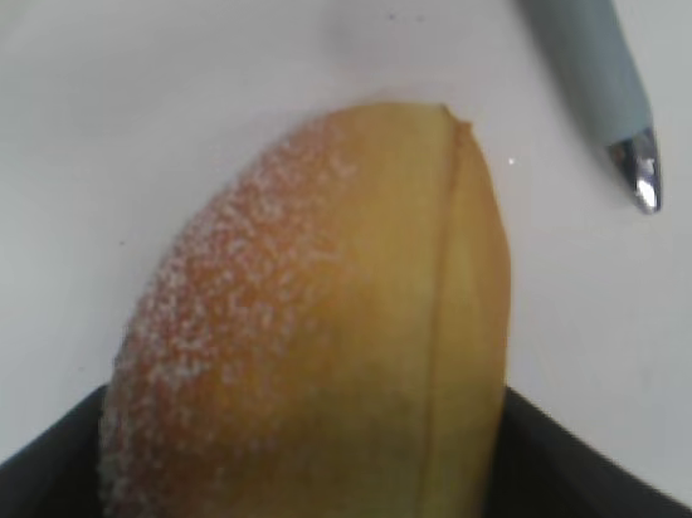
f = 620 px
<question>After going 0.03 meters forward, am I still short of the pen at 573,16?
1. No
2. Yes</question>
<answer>1. No</answer>
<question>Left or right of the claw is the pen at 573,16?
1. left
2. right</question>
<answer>2. right</answer>
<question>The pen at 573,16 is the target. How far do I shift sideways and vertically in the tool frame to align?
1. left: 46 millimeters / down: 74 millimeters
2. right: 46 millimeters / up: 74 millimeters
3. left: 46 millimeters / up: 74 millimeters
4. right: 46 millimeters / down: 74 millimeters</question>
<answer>2. right: 46 millimeters / up: 74 millimeters</answer>
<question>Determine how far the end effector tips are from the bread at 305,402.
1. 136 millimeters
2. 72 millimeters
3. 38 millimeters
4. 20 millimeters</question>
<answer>3. 38 millimeters</answer>
